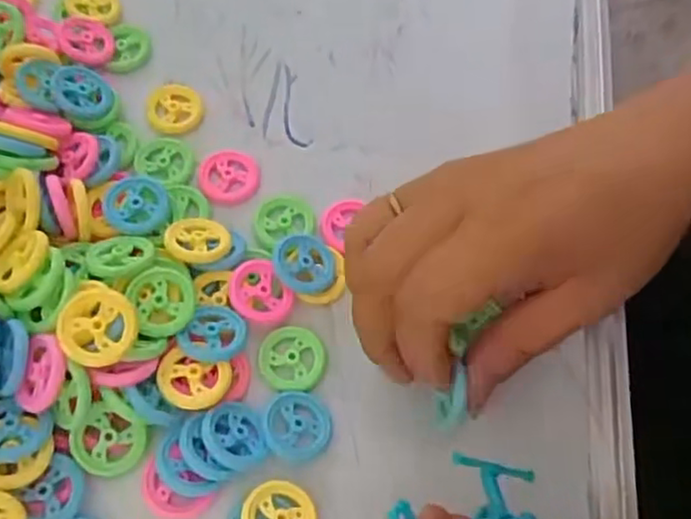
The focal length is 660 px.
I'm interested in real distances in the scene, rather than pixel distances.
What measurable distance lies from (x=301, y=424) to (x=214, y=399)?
1.48 inches

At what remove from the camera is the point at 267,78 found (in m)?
0.366

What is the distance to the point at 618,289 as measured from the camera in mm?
240

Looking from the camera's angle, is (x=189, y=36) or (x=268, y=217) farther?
(x=189, y=36)

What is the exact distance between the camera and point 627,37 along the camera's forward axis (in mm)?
817

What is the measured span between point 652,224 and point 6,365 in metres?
0.244

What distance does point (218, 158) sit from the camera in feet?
1.091

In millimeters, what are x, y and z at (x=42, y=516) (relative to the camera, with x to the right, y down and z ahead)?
(-116, 99, 243)

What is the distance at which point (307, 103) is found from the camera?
359mm

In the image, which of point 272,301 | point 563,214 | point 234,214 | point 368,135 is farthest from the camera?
point 368,135

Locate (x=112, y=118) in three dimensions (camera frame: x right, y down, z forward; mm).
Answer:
(-119, -72, 331)

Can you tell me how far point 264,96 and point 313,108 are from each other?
1.11 inches

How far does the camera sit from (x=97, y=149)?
1.041 feet

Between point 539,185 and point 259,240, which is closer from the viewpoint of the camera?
point 539,185

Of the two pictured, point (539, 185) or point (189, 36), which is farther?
point (189, 36)

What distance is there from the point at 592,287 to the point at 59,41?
0.932 ft

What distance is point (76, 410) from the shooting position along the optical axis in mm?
250

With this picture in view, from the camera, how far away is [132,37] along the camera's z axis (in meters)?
0.360

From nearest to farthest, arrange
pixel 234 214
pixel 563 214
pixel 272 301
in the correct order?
1. pixel 563 214
2. pixel 272 301
3. pixel 234 214

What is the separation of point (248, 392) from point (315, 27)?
21.4 centimetres

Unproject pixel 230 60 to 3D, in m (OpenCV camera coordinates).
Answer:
(-0.065, -0.111, 0.369)

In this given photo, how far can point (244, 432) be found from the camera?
262mm

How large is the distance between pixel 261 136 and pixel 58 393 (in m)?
0.167
